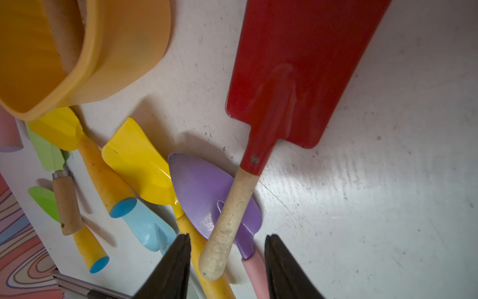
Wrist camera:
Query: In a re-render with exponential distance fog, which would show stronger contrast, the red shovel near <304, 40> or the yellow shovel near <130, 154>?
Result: The red shovel.
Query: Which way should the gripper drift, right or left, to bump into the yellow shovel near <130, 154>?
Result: Left.
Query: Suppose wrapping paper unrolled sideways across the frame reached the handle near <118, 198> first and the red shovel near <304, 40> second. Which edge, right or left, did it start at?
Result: Left.
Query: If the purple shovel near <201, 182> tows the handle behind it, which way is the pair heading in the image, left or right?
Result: Right.
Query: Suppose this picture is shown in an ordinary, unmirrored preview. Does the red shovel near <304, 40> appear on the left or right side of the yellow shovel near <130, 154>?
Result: Right.
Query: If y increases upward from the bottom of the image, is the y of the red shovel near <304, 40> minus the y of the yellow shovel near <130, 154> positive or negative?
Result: Positive.
